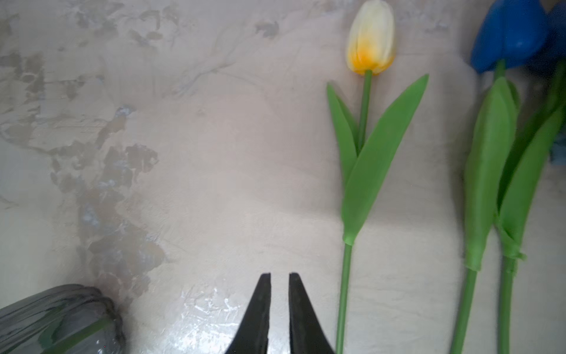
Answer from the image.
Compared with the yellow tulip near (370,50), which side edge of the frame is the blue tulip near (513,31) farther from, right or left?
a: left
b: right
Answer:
a
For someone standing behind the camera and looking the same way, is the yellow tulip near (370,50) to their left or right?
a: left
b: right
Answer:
b
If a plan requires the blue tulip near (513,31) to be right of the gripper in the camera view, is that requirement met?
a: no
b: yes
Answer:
b
